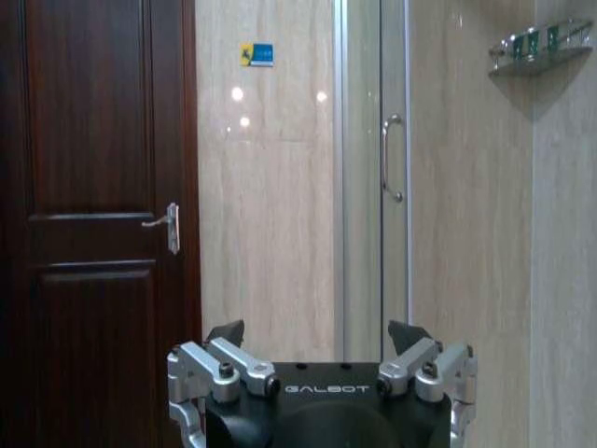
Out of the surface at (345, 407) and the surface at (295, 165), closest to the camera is the surface at (345, 407).
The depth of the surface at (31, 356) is 1.14 meters.
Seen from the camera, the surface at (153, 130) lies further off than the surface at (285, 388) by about 1.04 meters.
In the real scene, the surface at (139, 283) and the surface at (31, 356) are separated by 0.43 meters, point to point.
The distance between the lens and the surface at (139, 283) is 1.18 meters.
